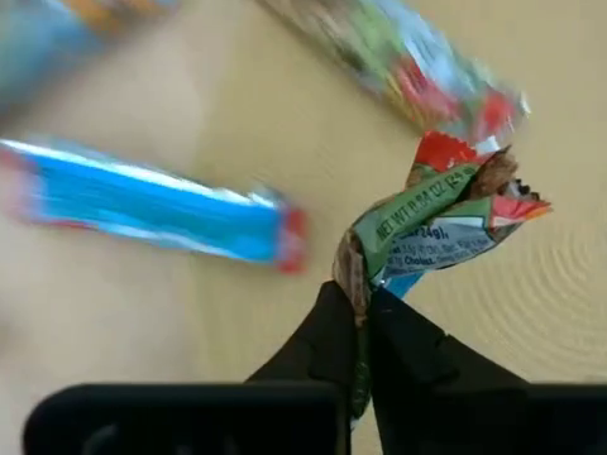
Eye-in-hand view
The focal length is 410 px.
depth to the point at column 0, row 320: 200 millimeters
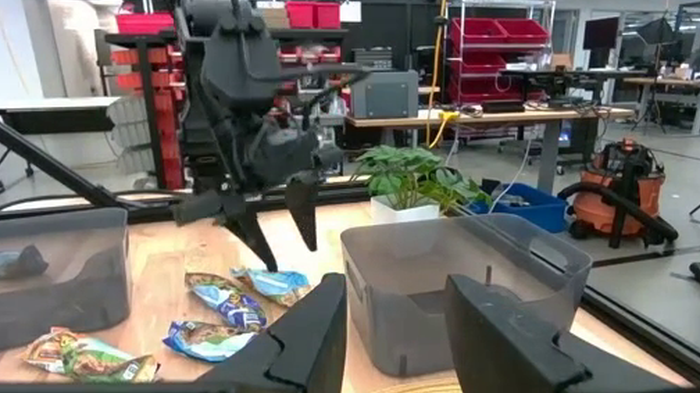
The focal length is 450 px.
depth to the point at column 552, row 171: 3127 millimeters
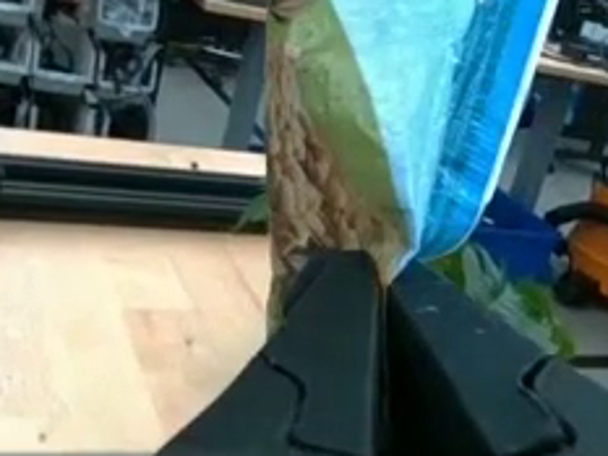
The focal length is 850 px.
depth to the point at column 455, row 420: 71 millimeters
